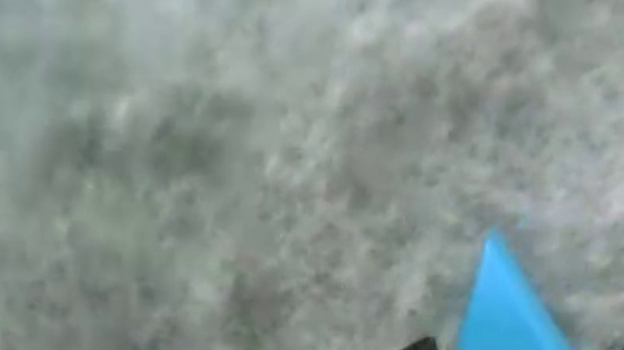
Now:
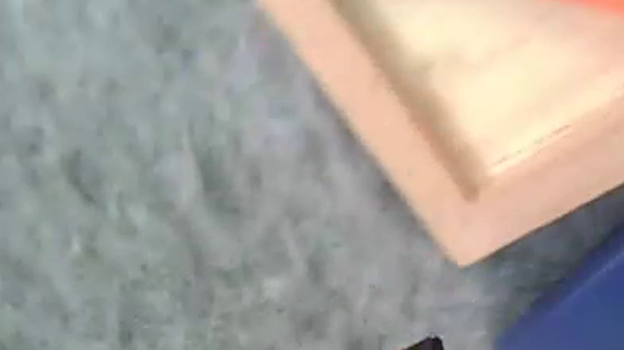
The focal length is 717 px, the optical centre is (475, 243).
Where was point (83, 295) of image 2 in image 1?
out of view
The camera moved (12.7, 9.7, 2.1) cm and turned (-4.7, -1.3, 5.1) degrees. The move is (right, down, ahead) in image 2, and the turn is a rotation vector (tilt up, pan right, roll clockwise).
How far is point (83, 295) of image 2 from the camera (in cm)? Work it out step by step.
Match in image 1: out of view, so can't triangulate
Estimated depth ≈ 15.3 cm
